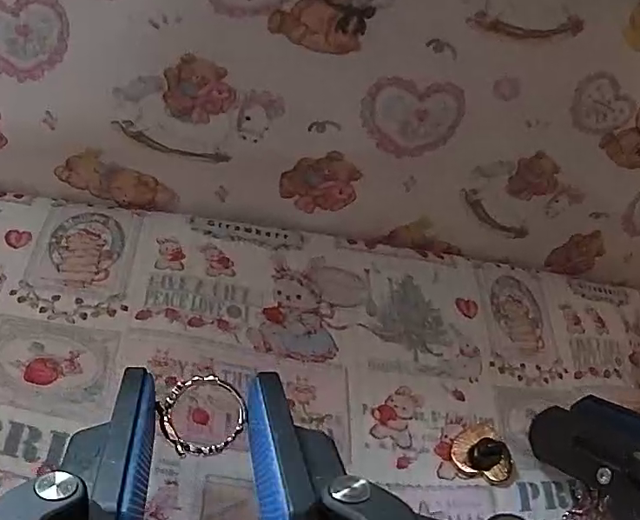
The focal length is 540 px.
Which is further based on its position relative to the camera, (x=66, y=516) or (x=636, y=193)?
(x=636, y=193)

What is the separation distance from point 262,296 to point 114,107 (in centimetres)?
8.1

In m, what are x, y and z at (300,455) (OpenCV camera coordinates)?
(-0.002, 0.035, 0.092)

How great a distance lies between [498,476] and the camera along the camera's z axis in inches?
6.46

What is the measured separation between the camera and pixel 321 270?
19.9cm

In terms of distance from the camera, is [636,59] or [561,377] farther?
[561,377]

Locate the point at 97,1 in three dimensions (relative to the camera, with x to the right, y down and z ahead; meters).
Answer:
(-0.061, -0.075, 0.131)

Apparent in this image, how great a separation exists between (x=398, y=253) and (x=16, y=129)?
154 mm

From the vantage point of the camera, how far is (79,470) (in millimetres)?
80

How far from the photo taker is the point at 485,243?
22.4 cm

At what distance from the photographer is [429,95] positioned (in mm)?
168

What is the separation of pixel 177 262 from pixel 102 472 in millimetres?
110

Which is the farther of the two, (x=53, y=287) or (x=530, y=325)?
(x=530, y=325)

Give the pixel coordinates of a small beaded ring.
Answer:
[203,415]

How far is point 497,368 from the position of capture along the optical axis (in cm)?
19.4

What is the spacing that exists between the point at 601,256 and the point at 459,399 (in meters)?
0.114

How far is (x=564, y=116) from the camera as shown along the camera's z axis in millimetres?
175

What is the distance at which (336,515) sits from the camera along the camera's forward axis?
0.077 metres
